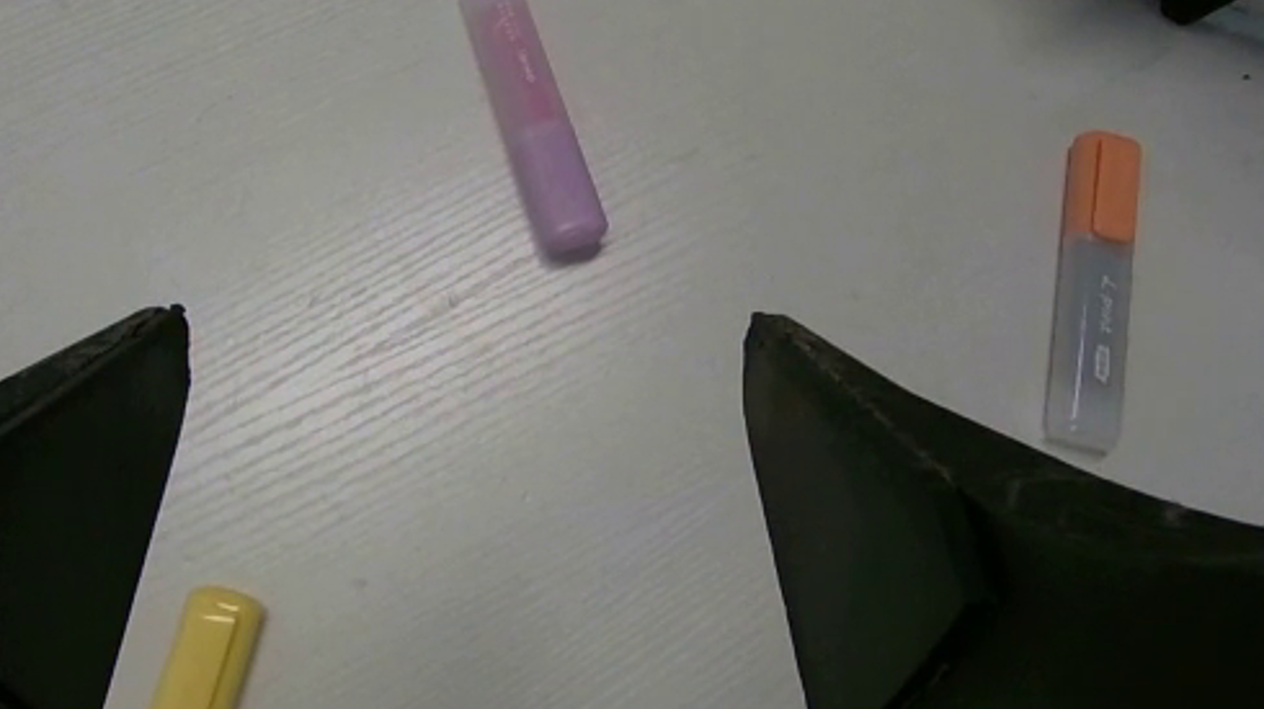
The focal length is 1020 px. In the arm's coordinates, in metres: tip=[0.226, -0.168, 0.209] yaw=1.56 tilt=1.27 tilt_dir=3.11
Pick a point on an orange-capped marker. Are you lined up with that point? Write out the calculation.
Orange-capped marker: at (1092, 290)
Where the gripper would land if lowered vertically: (447, 498)
Gap right in the image ≈ 0.225 m
Gap up in the image ≈ 0.069 m
Image right, in the arm's axes = (cos(yaw), sin(yaw)) = (cos(1.56), sin(1.56)) = (0.011, 1.000)
Image up, in the arm's axes = (-sin(yaw), cos(yaw)) = (-1.000, 0.011)
Move = gap right · image right + gap up · image up = 0.225 · (0.011, 1.000) + 0.069 · (-1.000, 0.011) = (-0.067, 0.226) m
Target = tip + move = (0.226, -0.168) + (-0.067, 0.226) = (0.159, 0.058) m
Length of the move = √((-0.067)² + 0.226²) = 0.236 m
Lined up (within 0.02 m)? 0.236 ≥ 0.02, so no
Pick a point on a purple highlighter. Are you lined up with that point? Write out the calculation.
Purple highlighter: at (535, 109)
Where the gripper would land if lowered vertically: (447, 498)
Gap right in the image ≈ 0.029 m
Gap up in the image ≈ 0.133 m
Image right, in the arm's axes = (cos(yaw), sin(yaw)) = (cos(1.56), sin(1.56)) = (0.011, 1.000)
Image up, in the arm's axes = (-sin(yaw), cos(yaw)) = (-1.000, 0.011)
Move = gap right · image right + gap up · image up = 0.029 · (0.011, 1.000) + 0.133 · (-1.000, 0.011) = (-0.133, 0.030) m
Target = tip + move = (0.226, -0.168) + (-0.133, 0.030) = (0.093, -0.138) m
Length of the move = √((-0.133)² + 0.030²) = 0.136 m
Lined up (within 0.02 m)? 0.136 ≥ 0.02, so no
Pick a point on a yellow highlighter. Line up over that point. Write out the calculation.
Yellow highlighter: at (181, 707)
Where the gripper would land if lowered vertically: (447, 498)
Gap right in the image ≈ -0.077 m
Gap up in the image ≈ -0.062 m
Image right, in the arm's axes = (cos(yaw), sin(yaw)) = (cos(1.56), sin(1.56)) = (0.011, 1.000)
Image up, in the arm's axes = (-sin(yaw), cos(yaw)) = (-1.000, 0.011)
Move = gap right · image right + gap up · image up = -0.077 · (0.011, 1.000) + (-0.062) · (-1.000, 0.011) = (0.061, -0.078) m
Target = tip + move = (0.226, -0.168) + (0.061, -0.078) = (0.287, -0.246) m
Length of the move = √(0.061² + (-0.078)²) = 0.099 m
Already lined up (within 0.02 m)? 0.099 ≥ 0.02, so no
